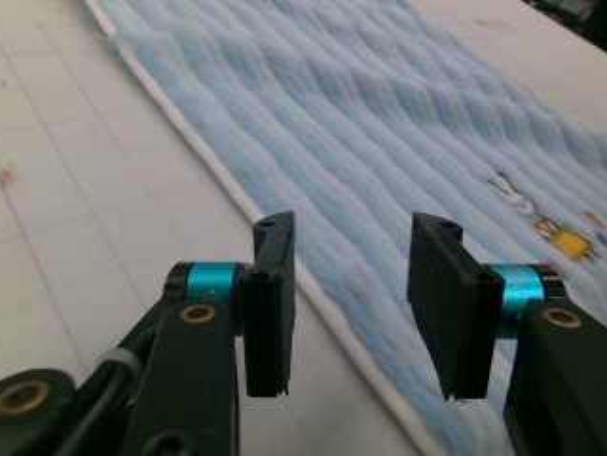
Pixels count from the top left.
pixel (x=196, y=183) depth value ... 6.2 inches
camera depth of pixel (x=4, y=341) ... 4.1 inches
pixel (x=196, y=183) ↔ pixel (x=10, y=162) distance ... 2.4 inches
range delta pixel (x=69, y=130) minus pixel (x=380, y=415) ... 1.5 inches
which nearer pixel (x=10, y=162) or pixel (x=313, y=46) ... pixel (x=10, y=162)
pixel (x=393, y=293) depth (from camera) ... 5.7 inches
